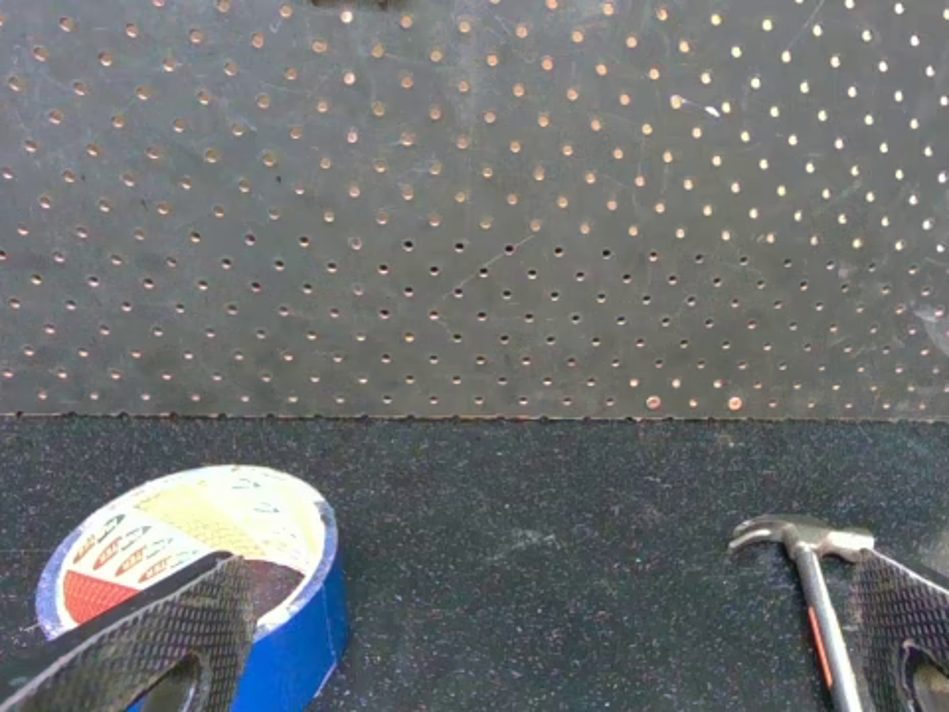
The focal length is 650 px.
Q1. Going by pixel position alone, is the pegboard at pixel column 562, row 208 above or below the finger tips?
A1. In the photo, the pegboard at pixel column 562, row 208 is above the finger tips.

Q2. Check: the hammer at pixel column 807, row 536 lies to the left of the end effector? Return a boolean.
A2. false

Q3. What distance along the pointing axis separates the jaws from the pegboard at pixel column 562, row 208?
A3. 25.1 centimetres more.

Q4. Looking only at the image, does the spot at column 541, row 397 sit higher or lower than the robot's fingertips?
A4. The spot at column 541, row 397 is higher in the image.

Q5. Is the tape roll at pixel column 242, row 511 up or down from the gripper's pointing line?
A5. You'd move down.

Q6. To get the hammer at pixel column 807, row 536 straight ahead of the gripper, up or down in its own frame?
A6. Go down.

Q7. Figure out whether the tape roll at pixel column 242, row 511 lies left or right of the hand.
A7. Left, that's it.

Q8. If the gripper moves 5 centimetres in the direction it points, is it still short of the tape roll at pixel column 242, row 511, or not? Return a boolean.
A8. true

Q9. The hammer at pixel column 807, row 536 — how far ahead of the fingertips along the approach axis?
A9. I'd say 15.9 centimetres.

